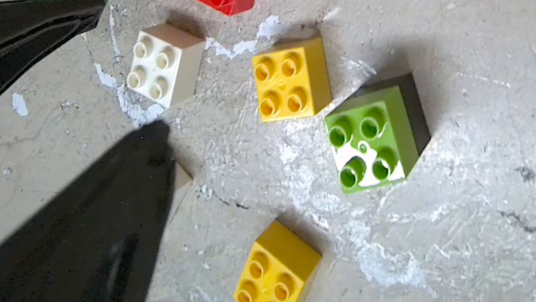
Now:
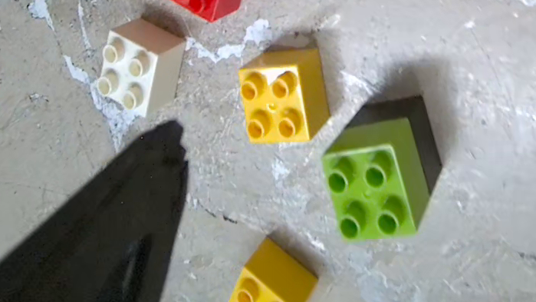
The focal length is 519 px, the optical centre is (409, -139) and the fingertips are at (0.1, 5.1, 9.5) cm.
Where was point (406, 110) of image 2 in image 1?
[397, 82]
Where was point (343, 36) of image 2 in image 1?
[343, 25]
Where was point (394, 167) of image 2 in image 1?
[386, 122]
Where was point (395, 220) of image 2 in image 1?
[387, 167]
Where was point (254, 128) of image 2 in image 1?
[265, 107]
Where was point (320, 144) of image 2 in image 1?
[323, 120]
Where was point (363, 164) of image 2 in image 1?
[360, 118]
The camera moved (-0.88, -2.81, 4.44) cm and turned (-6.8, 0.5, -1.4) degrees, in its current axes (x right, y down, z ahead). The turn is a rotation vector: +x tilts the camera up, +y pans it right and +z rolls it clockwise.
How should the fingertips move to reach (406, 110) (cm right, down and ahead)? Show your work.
Match in image 1: (397, 82)
Lens distortion: small
With the camera's turn undone = (397, 82) rotated by (6.8, -0.5, 1.4) degrees = (389, 12)
Shift in y = 12 − 110 = -98 px
Pixels from centre = 12 − (-139) = 151 px
Depth = (focal length × move down − pixels from centre × move ahead) / shift = (519 × (-2.81) − 151 × 4.44) / (-98) = (-1458.39 − 670.44) / (-98) = -2128.83 / (-98) = 21.7 cm
Right of the camera ≈ -0.1 cm
Down from the camera ≈ 9.7 cm
Offset = (right, down, depth) − fingertips = (-0.1, 9.7, 21.7) − (0.1, 5.1, 9.5) = (-0.2, 4.6, 12.2) cm
Would closing now pinch that exact spot? no
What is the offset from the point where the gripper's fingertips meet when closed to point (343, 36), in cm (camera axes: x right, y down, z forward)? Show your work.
Match in image 1: (343, 25)
Lens distortion: small
With the camera's turn undone = (343, 25) rotated by (6.8, -0.5, 1.4) degrees = (337, -42)
Shift in y = -42 − 36 = -78 px
Pixels from centre = -42 − (-139) = 97 px
Depth = (focal length × move down − pixels from centre × move ahead) / shift = (519 × (-2.81) − 97 × 4.44) / (-78) = (-1458.39 − 430.68) / (-78) = -1889.07 / (-78) = 24.2 cm
Right of the camera ≈ -3.1 cm
Down from the camera ≈ 7.6 cm
Offset = (right, down, depth) − fingertips = (-3.1, 7.6, 24.2) − (0.1, 5.1, 9.5) = (-3.2, 2.5, 14.7) cm
Would closing now pinch that exact spot? no
